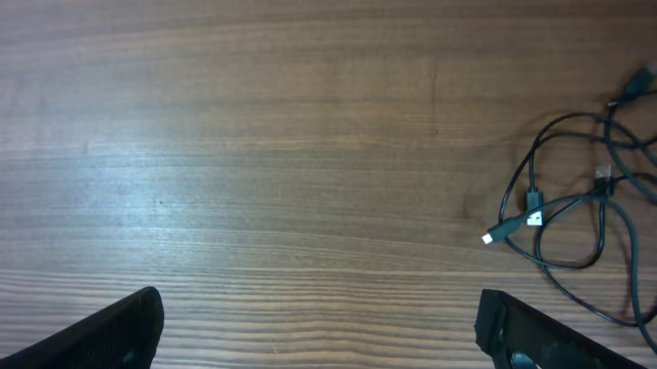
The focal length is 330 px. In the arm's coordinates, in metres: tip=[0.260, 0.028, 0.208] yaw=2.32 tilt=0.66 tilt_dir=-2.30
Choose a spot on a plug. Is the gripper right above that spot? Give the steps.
Plug: pixel (535, 196)
Where the gripper would land: (343, 274)
Error right in the picture ≈ 0.177 m
Error up in the picture ≈ 0.069 m
Picture right, in the arm's axes = (cos(yaw), sin(yaw)) = (cos(2.32), sin(2.32)) = (-0.681, 0.732)
Picture up, in the arm's axes = (-sin(yaw), cos(yaw)) = (-0.732, -0.681)
Move = error right · picture right + error up · picture up = 0.177 · (-0.681, 0.732) + 0.069 · (-0.732, -0.681) = (-0.171, 0.083) m
Goal = tip + move = (0.260, 0.028) + (-0.171, 0.083) = (0.089, 0.111) m
Length of the move = √((-0.171)² + 0.083²) = 0.190 m
Lined up (within 0.02 m)? 0.190 ≥ 0.02, so no
